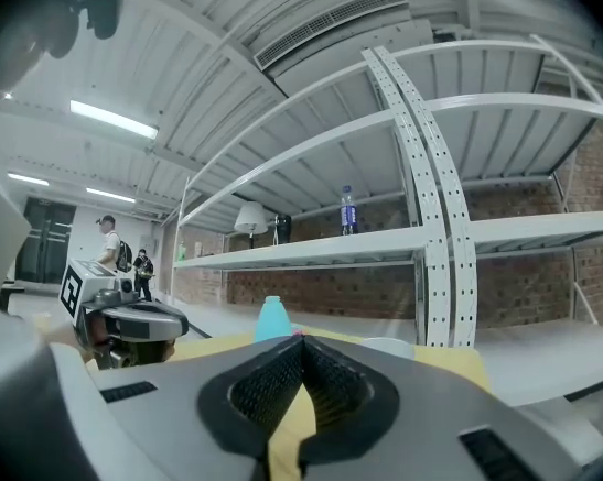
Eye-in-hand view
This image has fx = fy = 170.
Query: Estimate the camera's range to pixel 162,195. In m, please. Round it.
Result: 3.6m.
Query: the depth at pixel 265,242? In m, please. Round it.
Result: 1.7m.
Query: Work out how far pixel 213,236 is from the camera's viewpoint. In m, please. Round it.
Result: 2.3m.
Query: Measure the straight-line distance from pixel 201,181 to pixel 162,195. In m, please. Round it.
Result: 3.4m.
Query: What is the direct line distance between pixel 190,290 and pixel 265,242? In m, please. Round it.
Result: 2.1m.
